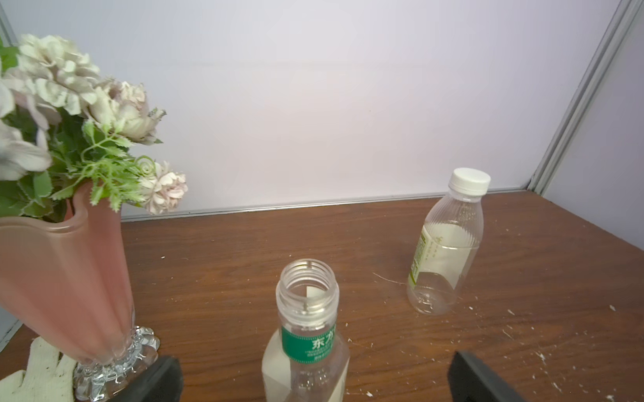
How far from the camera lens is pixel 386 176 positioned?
2.270 ft

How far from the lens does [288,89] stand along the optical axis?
54.6cm

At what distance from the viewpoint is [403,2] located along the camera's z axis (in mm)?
523

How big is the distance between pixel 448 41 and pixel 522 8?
152 millimetres

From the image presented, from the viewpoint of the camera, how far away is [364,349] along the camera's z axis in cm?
33.7

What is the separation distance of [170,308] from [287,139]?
1.260 ft

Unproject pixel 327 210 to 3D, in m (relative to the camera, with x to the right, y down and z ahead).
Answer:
(0.010, 0.025, 0.613)

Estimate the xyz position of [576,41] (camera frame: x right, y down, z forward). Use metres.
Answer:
(0.550, -0.326, 0.635)

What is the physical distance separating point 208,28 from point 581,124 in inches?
34.35

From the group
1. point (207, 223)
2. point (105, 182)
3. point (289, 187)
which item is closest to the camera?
point (105, 182)

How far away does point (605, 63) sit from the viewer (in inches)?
25.54

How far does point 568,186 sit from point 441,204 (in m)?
0.611

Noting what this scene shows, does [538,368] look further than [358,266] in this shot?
No

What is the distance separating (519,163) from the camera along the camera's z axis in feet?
2.492

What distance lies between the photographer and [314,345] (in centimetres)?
16.5

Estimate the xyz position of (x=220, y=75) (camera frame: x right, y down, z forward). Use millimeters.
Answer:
(-199, -226, 506)

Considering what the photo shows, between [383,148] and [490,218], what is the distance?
28.2 cm

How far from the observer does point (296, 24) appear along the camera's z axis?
1.629 feet

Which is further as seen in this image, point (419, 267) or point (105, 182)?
point (419, 267)

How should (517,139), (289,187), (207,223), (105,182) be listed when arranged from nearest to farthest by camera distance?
(105,182) < (207,223) < (289,187) < (517,139)

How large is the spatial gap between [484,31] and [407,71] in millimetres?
166

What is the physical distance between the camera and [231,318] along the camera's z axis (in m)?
0.357

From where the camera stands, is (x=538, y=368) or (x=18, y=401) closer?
(x=18, y=401)
